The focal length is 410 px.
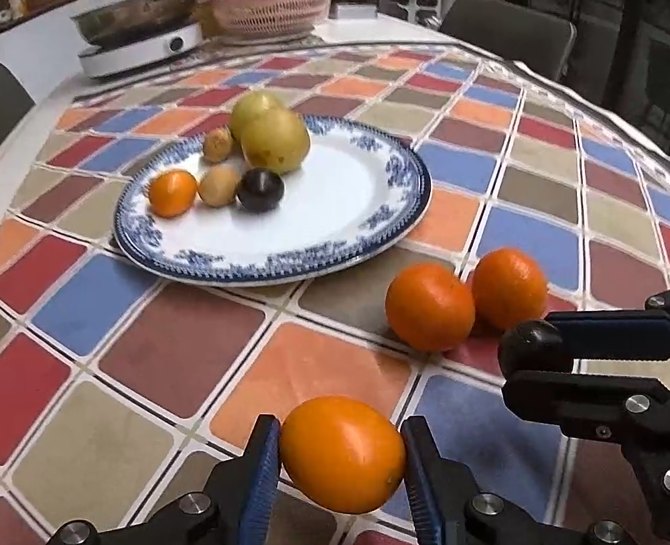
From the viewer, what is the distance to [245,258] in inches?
8.59

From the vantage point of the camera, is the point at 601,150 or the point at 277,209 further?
the point at 601,150

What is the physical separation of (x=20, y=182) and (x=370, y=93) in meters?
0.405

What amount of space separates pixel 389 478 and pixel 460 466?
0.81 inches

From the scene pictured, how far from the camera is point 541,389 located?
0.365 feet

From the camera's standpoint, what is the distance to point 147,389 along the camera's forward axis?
0.559 feet

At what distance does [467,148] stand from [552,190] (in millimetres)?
84

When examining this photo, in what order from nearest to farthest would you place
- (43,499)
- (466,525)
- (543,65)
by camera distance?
(466,525), (43,499), (543,65)

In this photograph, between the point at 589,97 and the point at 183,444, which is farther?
the point at 589,97

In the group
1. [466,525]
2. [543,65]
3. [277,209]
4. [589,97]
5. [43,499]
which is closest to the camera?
[466,525]

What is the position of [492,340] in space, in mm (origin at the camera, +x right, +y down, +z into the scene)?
(76, 32, 188)

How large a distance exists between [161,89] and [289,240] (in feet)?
1.425

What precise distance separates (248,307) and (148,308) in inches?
2.27

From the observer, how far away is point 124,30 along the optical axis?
0.577 meters

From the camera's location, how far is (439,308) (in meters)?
0.165

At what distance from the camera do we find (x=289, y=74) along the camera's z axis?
1.670 ft

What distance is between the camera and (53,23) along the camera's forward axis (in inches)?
48.54

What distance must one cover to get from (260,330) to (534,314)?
5.14 inches

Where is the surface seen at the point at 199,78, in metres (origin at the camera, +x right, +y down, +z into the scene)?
(-0.194, -0.288, 0.533)

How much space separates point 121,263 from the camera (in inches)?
9.26

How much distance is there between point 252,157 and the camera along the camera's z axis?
0.275 metres

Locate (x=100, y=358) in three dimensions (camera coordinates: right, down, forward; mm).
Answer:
(-120, 41, 183)

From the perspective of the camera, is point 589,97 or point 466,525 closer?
point 466,525
